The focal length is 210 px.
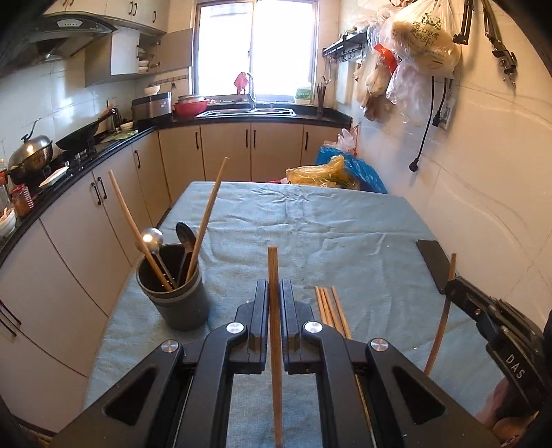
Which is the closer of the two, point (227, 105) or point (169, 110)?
point (169, 110)

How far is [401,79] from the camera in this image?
1.644 ft

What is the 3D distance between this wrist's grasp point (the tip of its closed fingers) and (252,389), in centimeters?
18.0

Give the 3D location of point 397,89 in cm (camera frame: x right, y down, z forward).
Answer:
(43.7, -50.3, 53.0)

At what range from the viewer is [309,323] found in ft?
0.27

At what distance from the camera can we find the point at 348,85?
1.21 m

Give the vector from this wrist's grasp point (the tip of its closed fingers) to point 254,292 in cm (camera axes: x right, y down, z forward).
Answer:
(-3.1, 6.3, 19.7)

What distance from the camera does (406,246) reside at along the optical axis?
435 mm

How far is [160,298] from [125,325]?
13.1 cm

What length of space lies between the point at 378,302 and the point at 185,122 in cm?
157.9

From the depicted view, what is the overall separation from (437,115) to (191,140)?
1510 millimetres

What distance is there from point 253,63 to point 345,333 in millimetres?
2146

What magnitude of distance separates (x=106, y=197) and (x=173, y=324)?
1.02 metres

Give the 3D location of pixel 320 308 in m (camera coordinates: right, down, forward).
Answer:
(0.071, 0.120, 0.306)

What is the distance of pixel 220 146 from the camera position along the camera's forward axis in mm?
1435

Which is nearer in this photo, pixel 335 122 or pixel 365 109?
pixel 365 109

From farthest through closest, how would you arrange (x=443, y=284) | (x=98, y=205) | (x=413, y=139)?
(x=98, y=205), (x=413, y=139), (x=443, y=284)

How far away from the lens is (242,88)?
141.0 centimetres

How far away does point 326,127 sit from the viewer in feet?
4.43

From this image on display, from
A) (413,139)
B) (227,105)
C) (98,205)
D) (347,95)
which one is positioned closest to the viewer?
(413,139)

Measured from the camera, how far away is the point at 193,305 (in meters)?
0.24

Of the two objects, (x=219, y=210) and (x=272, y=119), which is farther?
(x=272, y=119)

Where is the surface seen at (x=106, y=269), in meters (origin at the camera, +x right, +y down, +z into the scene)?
(-0.916, 0.212, 0.876)

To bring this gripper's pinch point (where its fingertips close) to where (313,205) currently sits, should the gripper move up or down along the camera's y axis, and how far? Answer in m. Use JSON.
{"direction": "up", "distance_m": 0.101}

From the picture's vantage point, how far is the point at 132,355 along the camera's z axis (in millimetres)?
210

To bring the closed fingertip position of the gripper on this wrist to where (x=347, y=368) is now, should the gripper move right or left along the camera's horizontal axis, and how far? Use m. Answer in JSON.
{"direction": "right", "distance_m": 0.024}

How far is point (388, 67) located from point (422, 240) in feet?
2.50
